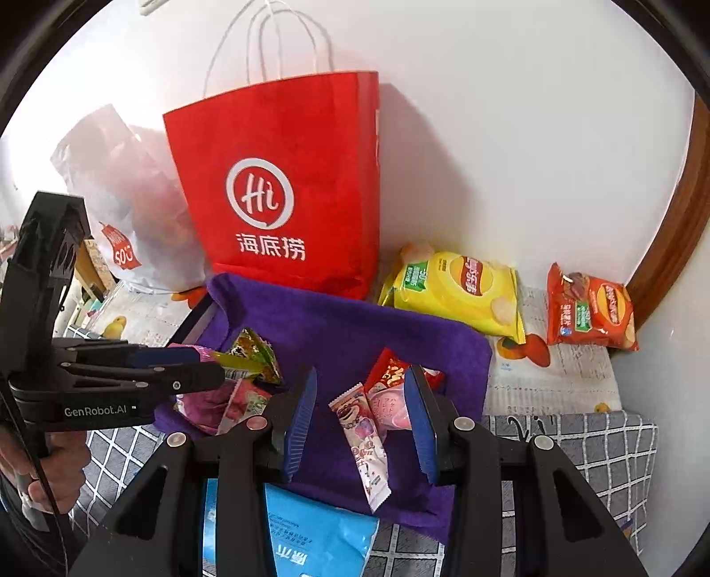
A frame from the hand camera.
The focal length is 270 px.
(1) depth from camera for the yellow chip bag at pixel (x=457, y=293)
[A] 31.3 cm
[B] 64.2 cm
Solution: [A] 31.3 cm
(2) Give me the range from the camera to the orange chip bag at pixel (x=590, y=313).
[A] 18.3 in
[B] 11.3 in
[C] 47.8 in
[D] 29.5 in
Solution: [B] 11.3 in
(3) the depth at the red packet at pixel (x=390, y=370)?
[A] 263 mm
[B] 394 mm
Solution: [A] 263 mm
